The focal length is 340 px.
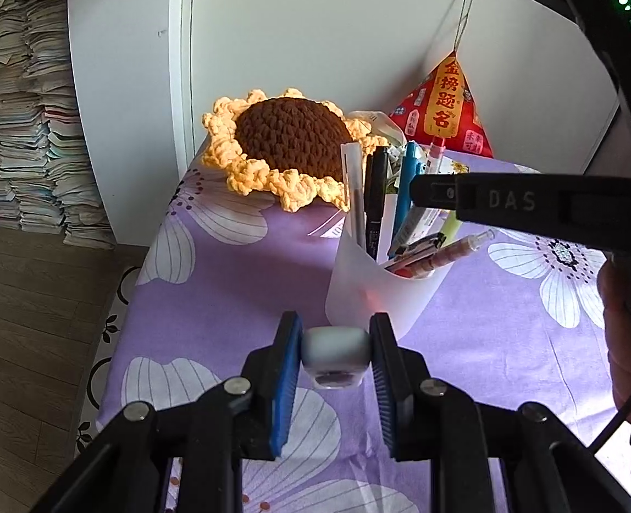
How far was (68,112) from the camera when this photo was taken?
0.617 meters

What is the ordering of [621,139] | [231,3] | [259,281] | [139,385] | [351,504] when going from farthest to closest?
[621,139]
[231,3]
[259,281]
[139,385]
[351,504]

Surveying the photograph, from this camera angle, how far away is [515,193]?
3.33 inches

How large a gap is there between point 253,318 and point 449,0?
62.8 centimetres

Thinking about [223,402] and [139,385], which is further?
[139,385]

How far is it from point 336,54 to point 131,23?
1.288 feet

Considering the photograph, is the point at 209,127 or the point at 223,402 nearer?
the point at 223,402

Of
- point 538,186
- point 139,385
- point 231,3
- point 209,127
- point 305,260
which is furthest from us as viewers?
point 231,3

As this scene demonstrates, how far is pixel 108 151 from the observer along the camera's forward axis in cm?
61.8

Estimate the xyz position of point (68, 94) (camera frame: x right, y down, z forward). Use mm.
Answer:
(-605, -372, 577)

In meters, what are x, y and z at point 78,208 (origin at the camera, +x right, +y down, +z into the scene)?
(-0.709, -0.129, 0.815)

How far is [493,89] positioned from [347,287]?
64.2cm

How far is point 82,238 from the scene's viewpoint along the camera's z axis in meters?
0.883

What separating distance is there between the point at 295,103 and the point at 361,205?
0.196m

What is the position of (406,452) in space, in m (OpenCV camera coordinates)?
(0.021, 0.049, 0.071)

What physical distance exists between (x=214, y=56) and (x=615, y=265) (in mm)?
675

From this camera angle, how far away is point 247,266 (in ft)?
0.945

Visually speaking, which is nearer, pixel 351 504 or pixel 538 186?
pixel 538 186

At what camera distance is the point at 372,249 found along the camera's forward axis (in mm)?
196

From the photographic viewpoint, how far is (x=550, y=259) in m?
0.348

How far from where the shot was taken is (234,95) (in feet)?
2.004

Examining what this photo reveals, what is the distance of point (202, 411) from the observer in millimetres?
74

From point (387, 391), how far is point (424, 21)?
650mm
